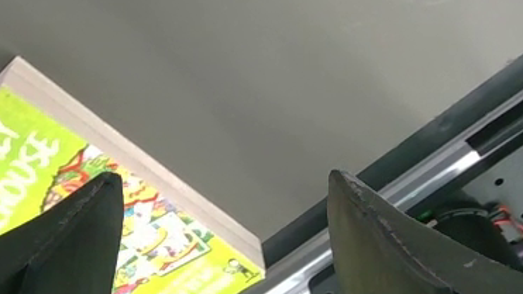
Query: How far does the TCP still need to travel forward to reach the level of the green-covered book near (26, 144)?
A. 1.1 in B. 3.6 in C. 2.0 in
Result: B
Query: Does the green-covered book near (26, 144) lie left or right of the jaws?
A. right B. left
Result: B
